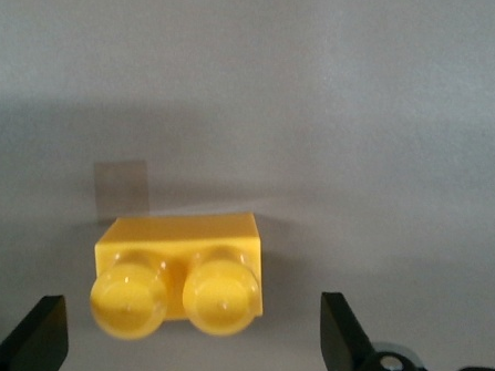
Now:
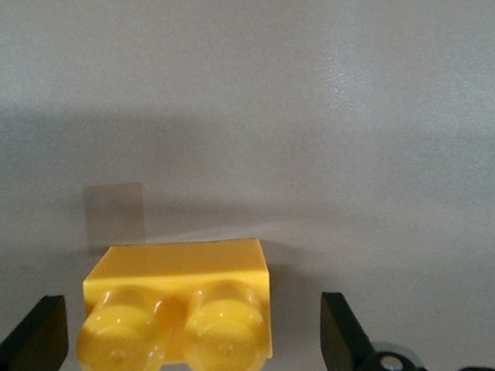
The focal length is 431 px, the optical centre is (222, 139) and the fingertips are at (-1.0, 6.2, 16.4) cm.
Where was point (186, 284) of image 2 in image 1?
[186, 249]
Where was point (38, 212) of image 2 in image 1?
[52, 185]
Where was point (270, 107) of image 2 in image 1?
[265, 93]
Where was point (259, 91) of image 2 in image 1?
[255, 78]
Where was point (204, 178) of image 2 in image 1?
[203, 157]
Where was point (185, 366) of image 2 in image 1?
[186, 320]
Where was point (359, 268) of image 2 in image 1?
[346, 242]
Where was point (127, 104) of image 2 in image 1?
[134, 88]
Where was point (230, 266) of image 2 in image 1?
[226, 234]
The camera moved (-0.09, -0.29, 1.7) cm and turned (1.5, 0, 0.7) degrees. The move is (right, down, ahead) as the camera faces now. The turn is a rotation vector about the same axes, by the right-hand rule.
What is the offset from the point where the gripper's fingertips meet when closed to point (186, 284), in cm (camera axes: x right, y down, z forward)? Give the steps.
In image 1: (186, 249)
Lens distortion: small
Corrected for the turn = (186, 249) rotated by (-1.5, 0, -0.7) degrees = (187, 262)
Shift in y = 262 - 284 = -22 px
Pixels from centre = 262 - 139 = 123 px
Depth = (focal length * move down - pixels from centre * move ahead) / shift = (431 * (-0.29) - 123 * 1.7) / (-22) = (-124.99 - 209.1) / (-22) = -334.09 / (-22) = 15.2 cm
Right of the camera = (x - centre x) * depth / focal length = (186 - 222) * 15.2 / 431 = -1.3 cm
Down from the camera = (y - centre y) * depth / focal length = (284 - 139) * 15.2 / 431 = 5.1 cm
Offset = (right, down, depth) - fingertips = (-1.3, 5.1, 15.2) - (-1.0, 6.2, 16.4) = (-0.3, -1.1, -1.2) cm
Would the fingertips close on that exact spot? maybe
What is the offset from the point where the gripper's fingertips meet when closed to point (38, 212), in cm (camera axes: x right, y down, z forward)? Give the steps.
In image 1: (52, 185)
Lens distortion: small
Corrected for the turn = (52, 185) rotated by (-1.5, 0, -0.7) degrees = (52, 199)
Shift in x = 52 - 38 = 14 px
Pixels from centre = 52 - 222 = -170 px
Depth = (focal length * move right - pixels from centre * move ahead) / shift = (431 * (-0.09) - (-170) * 1.7) / 14 = (-38.79 - (-289)) / 14 = 250.21 / 14 = 17.9 cm
Right of the camera = (x - centre x) * depth / focal length = (38 - 222) * 17.9 / 431 = -7.6 cm
Down from the camera = (y - centre y) * depth / focal length = (212 - 139) * 17.9 / 431 = 3.0 cm
Offset = (right, down, depth) - fingertips = (-7.6, 3.0, 17.9) - (-1.0, 6.2, 16.4) = (-6.6, -3.2, 1.5) cm
Would the fingertips close on that exact spot? no
